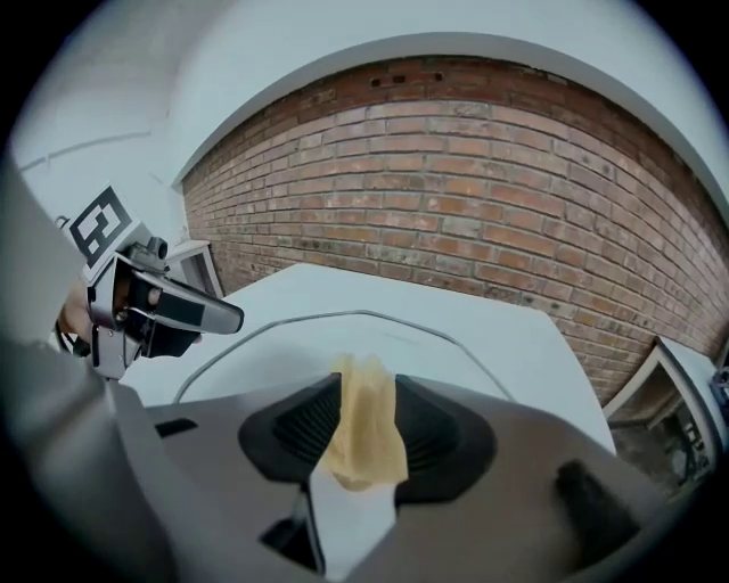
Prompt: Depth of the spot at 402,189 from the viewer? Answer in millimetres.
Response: 478 mm or so.

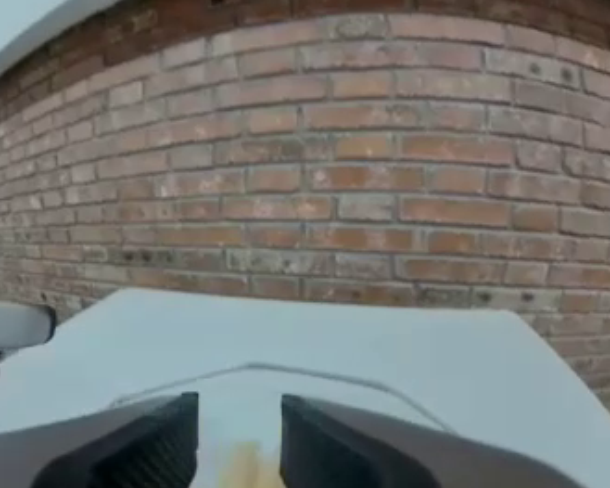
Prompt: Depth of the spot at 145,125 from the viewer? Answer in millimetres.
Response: 580 mm or so.

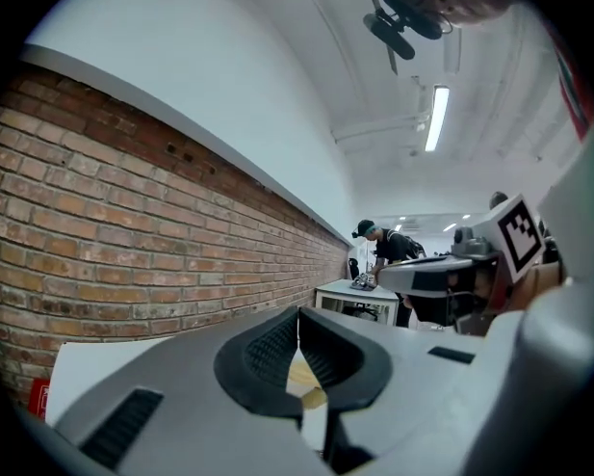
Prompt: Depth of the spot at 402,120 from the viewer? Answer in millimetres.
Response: 1348 mm or so.

